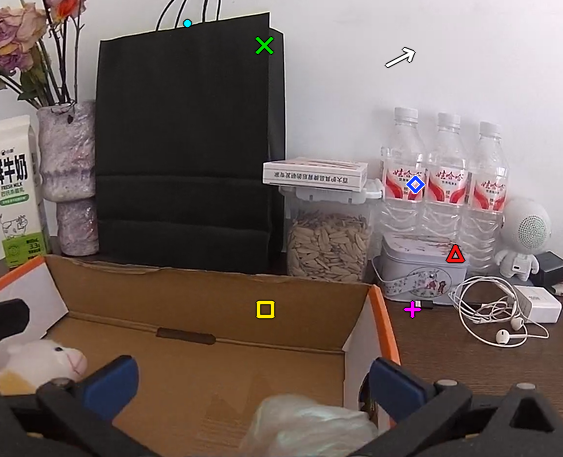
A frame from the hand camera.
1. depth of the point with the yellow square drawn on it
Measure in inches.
12
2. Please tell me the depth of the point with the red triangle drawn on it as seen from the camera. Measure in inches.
16
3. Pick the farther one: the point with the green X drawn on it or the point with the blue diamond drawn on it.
point with the blue diamond drawn on it
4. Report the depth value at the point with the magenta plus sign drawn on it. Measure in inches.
15
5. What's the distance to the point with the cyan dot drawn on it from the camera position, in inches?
19
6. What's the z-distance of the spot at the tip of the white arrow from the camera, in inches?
18
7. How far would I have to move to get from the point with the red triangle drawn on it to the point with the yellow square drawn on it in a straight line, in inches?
10
